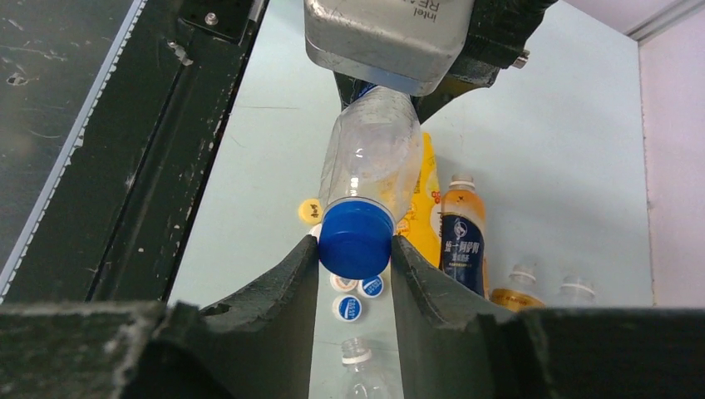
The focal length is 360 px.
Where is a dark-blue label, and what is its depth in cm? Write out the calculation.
Location: (461, 234)
Endpoints: (441, 255), (482, 254)
Apparent size = sqrt((482 - 441)^2 + (255 - 254)^2) = 41 px
Physical size: about 4.6 cm
Depth = focal length * physical size / apparent size = 360 * 4.6 / 41 = 40.4 cm
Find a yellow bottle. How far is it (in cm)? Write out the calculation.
Location: (461, 203)
Endpoints: (441, 235), (483, 235)
Apparent size = 483 - 441 = 42 px
Physical size: about 4.7 cm
Depth = focal length * physical size / apparent size = 360 * 4.7 / 42 = 40.3 cm
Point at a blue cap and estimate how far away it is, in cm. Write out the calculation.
Location: (358, 226)
Endpoints: (350, 277), (361, 200)
Apparent size = sqrt((361 - 350)^2 + (277 - 200)^2) = 78 px
Physical size: about 3.2 cm
Depth = focal length * physical size / apparent size = 360 * 3.2 / 78 = 14.8 cm
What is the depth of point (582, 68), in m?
0.654
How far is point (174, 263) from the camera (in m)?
0.357
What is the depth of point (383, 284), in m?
0.413
